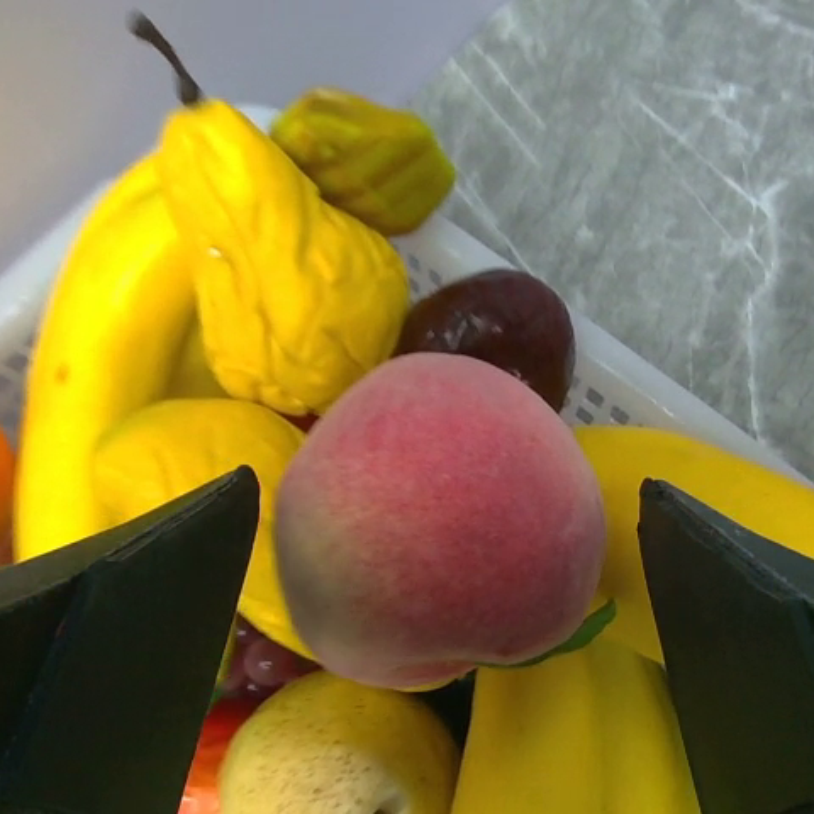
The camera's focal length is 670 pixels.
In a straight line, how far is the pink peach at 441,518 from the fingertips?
0.032 m

